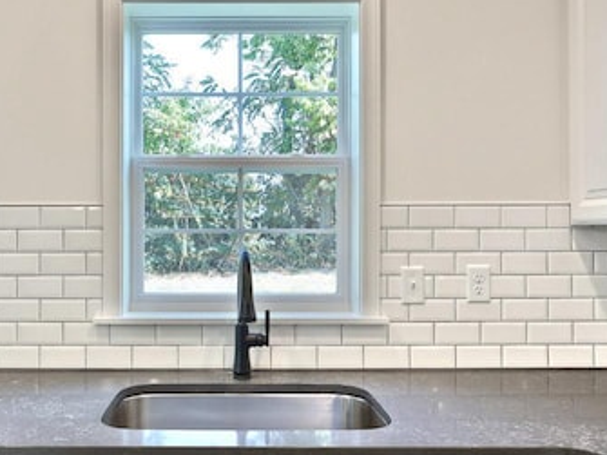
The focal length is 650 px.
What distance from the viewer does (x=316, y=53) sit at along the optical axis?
2.20m

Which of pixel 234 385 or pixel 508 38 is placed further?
pixel 508 38

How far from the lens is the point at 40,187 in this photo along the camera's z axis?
1.93 m

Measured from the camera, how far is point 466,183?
2.14 meters

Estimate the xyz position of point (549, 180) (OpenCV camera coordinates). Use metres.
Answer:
(0.75, -0.14, 2.18)

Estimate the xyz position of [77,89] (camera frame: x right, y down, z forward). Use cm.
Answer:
(-70, -43, 195)

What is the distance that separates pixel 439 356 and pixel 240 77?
1.09 metres

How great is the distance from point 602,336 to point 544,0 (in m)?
1.05

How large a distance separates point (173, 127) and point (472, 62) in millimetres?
954

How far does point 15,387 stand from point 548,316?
1612 millimetres

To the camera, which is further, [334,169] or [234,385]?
[334,169]

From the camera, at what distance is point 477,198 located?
2149mm

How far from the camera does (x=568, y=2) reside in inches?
85.7

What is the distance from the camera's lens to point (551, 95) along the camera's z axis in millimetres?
2181

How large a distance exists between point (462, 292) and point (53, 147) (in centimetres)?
135

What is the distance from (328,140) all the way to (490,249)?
61cm

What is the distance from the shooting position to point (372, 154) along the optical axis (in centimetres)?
208

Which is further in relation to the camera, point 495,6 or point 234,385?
point 495,6

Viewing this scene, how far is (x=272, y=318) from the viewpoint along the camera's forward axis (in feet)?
6.73

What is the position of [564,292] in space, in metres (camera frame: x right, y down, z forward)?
(0.79, 0.20, 2.18)

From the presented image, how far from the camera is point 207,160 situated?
2107mm
